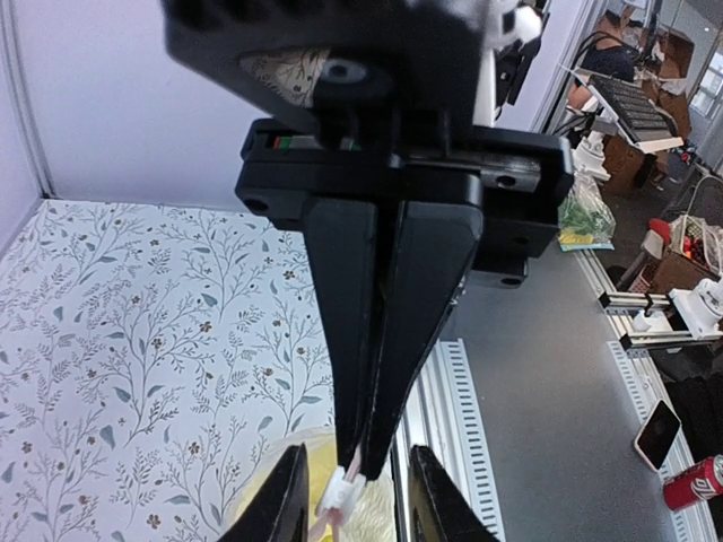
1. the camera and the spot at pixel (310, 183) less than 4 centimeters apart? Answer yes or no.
no
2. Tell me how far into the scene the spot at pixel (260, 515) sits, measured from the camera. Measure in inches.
2.4 inches
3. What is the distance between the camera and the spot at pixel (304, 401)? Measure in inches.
18.6 inches
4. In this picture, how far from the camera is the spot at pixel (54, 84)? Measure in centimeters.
52.0 centimeters
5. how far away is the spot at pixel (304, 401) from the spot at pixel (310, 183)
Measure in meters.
0.423 meters
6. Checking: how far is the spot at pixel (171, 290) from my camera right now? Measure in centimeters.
54.9 centimeters
